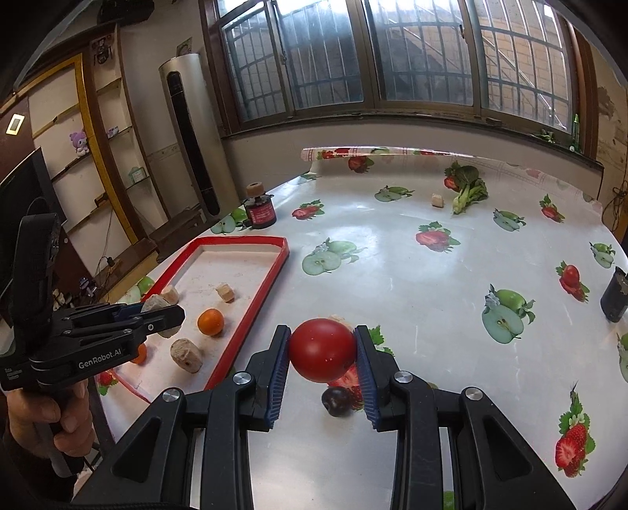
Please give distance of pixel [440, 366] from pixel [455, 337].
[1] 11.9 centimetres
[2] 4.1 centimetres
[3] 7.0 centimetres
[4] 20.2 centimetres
2
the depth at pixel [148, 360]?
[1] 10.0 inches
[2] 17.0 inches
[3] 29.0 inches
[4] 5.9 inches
1
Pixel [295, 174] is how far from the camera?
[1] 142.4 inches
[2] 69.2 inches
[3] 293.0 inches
2
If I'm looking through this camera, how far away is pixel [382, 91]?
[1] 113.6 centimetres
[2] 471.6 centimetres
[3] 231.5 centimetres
1
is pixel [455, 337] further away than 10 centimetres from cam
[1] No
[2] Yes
2
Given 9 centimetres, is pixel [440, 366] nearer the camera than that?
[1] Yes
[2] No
2
